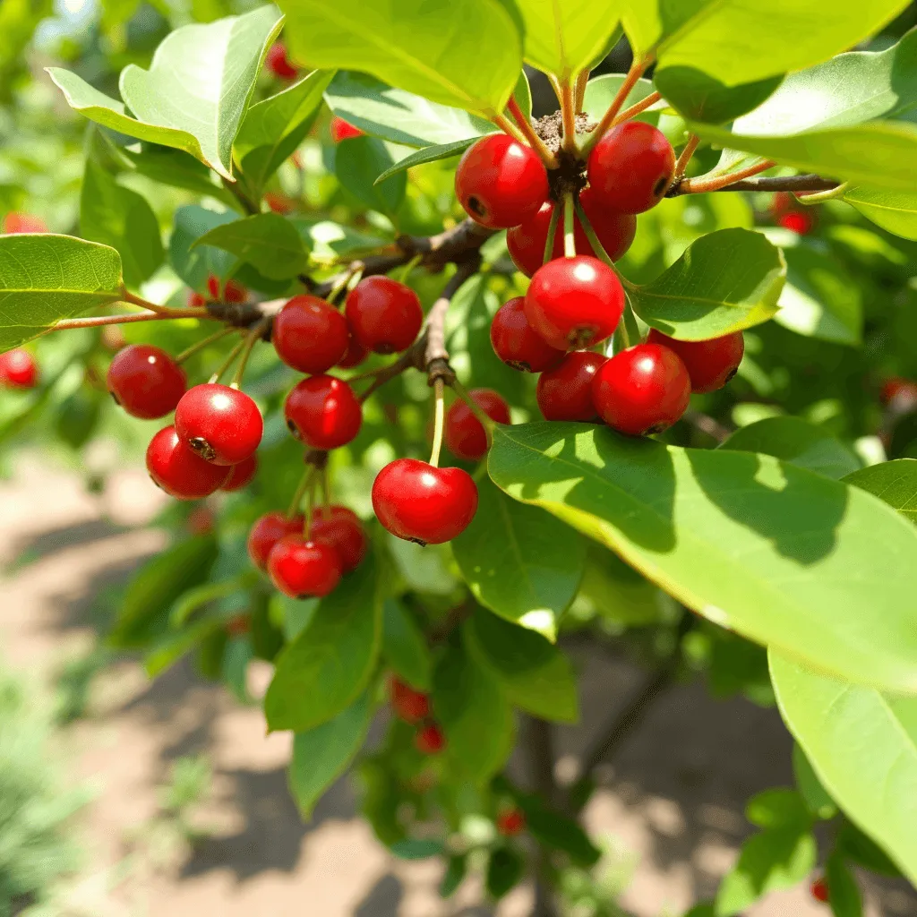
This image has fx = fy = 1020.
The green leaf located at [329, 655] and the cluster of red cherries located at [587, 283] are 9.6 cm apart.
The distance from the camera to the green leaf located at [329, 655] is 19.4 cm.
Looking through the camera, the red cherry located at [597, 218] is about 14.9 cm away.
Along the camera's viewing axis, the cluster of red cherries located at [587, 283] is 13.1 cm out.
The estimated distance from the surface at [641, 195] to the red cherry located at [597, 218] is 1.2 cm.
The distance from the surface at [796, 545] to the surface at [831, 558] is 0.4 cm.
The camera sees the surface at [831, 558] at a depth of 11.8 cm.
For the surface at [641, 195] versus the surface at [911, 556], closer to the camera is the surface at [911, 556].
